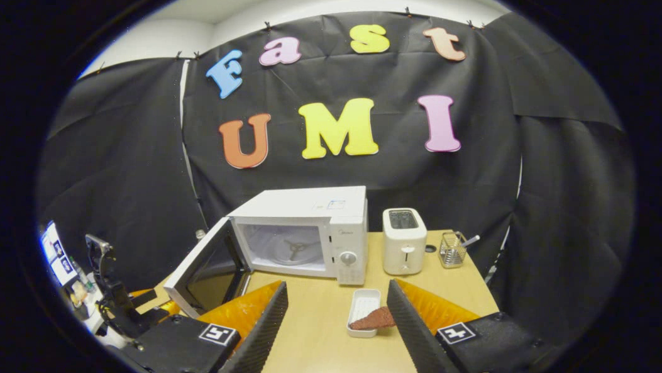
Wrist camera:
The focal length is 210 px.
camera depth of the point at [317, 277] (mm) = 571
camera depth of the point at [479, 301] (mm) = 349
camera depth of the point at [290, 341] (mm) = 324
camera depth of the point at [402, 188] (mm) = 892
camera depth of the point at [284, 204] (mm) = 612
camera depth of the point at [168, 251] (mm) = 787
